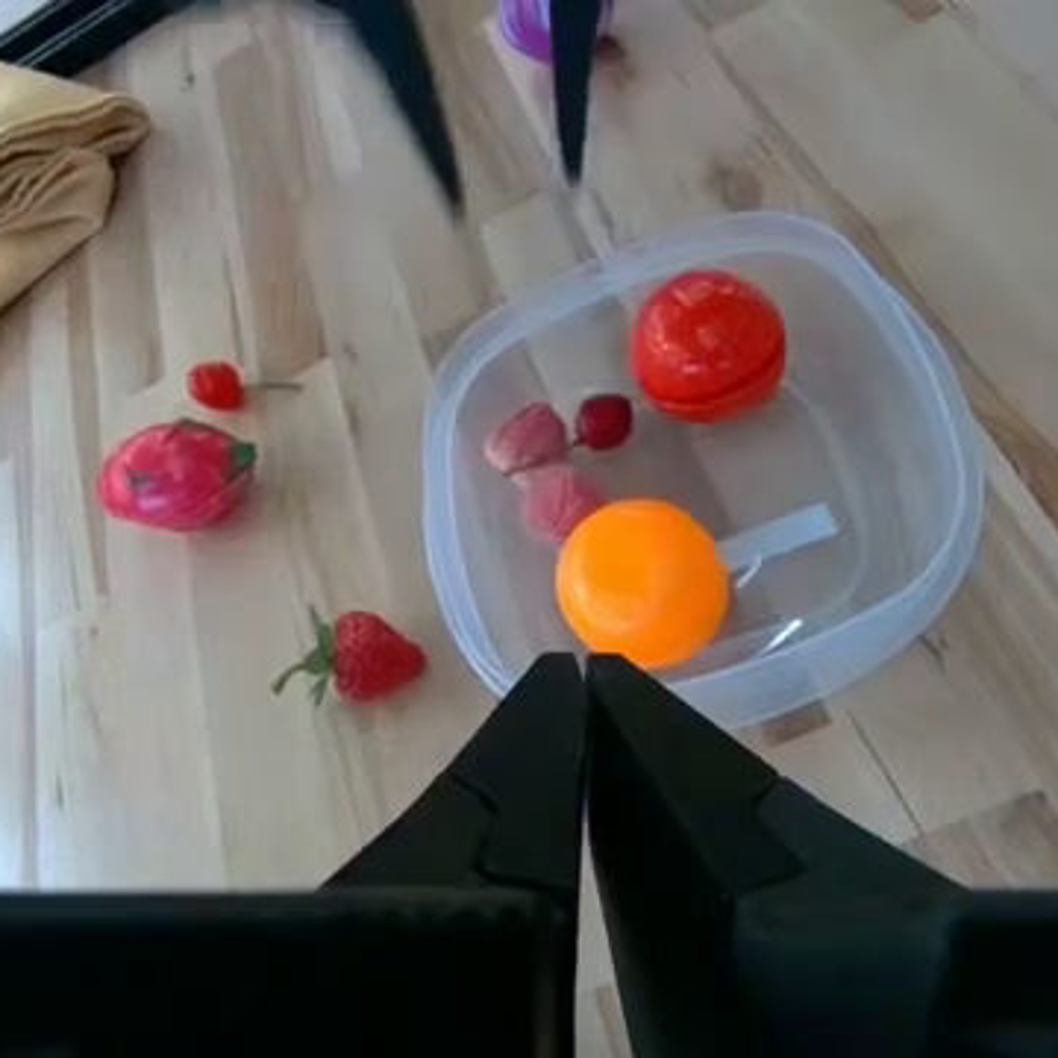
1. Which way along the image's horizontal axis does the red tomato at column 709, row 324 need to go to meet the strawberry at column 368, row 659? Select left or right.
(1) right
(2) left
2
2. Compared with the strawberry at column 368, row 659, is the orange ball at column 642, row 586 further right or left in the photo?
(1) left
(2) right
2
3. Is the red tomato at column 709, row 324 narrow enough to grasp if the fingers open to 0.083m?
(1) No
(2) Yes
2
